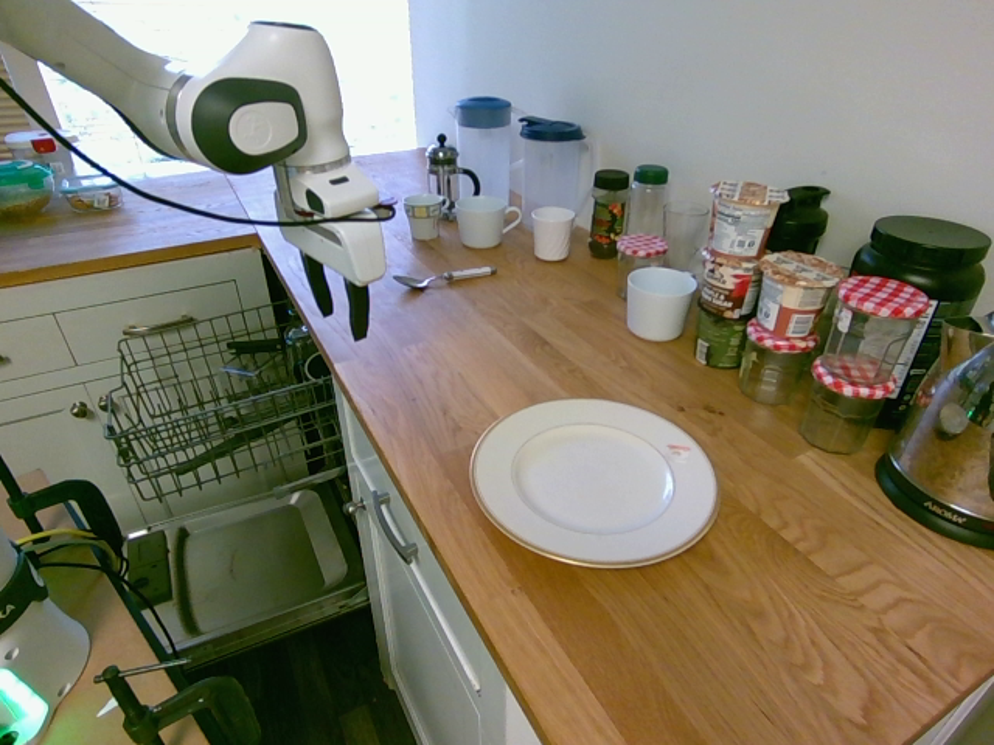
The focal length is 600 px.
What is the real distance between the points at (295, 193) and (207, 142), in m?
0.114
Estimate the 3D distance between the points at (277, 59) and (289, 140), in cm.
7.3
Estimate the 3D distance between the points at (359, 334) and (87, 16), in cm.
39.5
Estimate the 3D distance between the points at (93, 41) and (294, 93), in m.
0.173
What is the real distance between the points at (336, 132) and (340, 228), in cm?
10.4
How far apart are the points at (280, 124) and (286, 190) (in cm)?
9.3
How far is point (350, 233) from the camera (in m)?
0.632
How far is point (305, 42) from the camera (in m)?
0.577
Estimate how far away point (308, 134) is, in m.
0.600
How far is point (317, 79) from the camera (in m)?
0.594
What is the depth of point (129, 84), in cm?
57.2
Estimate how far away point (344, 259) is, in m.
0.666
